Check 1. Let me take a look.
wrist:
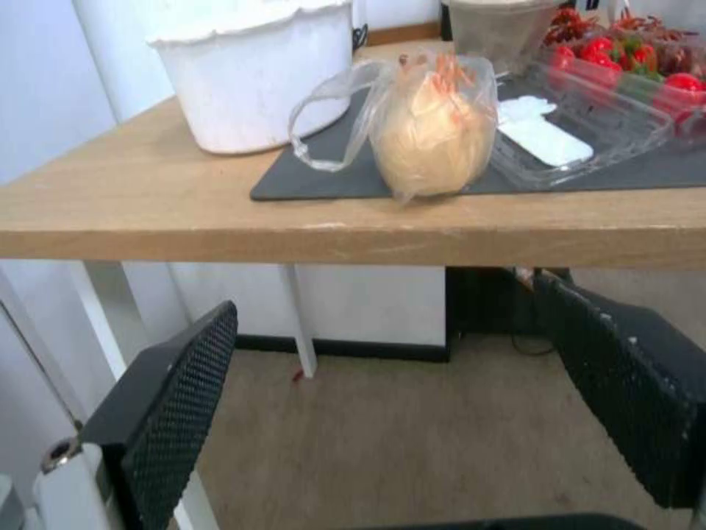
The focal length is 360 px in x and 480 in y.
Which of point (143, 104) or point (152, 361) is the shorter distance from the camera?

point (152, 361)

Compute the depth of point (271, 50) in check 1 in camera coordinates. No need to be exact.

32 cm

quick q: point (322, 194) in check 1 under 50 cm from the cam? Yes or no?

yes

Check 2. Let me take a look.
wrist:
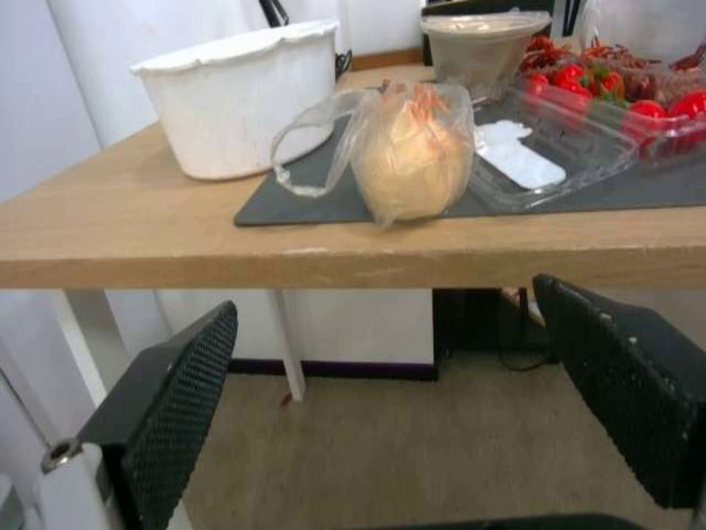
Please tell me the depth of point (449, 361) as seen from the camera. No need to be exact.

113 cm

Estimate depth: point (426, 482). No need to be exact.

86 cm

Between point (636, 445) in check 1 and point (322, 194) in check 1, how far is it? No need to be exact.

23 cm

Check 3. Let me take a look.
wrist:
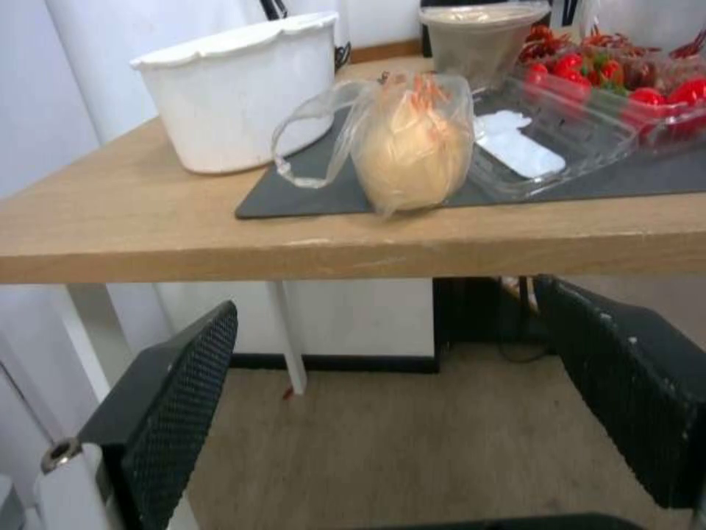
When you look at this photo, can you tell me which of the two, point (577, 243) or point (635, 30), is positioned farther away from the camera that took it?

point (635, 30)

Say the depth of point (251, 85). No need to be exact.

33 cm

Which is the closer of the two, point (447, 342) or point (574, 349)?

point (574, 349)

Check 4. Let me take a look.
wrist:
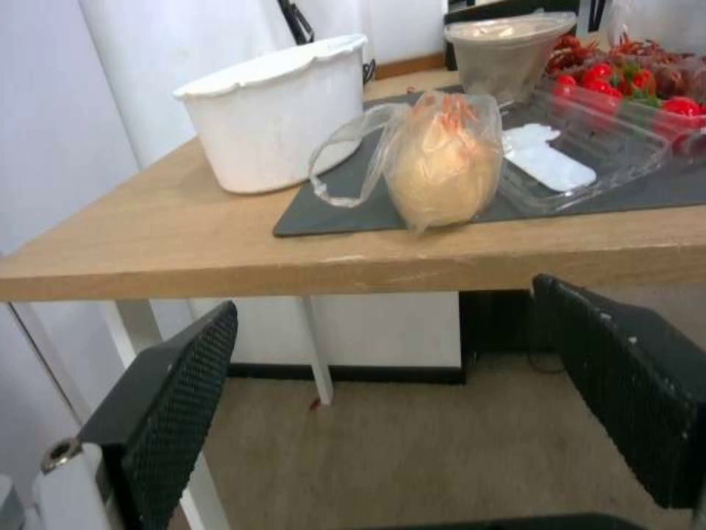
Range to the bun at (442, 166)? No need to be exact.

24 cm

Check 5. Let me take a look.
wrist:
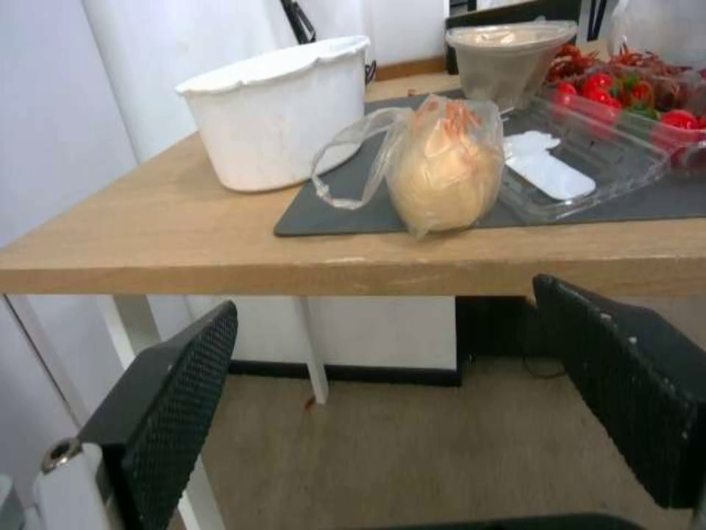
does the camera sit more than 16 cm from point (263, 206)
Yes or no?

yes

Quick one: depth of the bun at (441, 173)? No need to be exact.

24 cm

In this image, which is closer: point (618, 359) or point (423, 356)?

point (618, 359)

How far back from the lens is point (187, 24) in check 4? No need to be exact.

90 cm

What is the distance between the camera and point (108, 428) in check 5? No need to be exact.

7 cm

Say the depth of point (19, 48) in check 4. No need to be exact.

79 cm

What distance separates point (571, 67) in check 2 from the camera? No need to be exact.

38 cm

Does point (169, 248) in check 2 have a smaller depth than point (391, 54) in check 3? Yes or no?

yes

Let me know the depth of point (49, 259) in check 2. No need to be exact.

31 cm

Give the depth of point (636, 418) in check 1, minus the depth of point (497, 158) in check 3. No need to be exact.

-21 cm

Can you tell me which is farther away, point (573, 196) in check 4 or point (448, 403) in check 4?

point (448, 403) in check 4

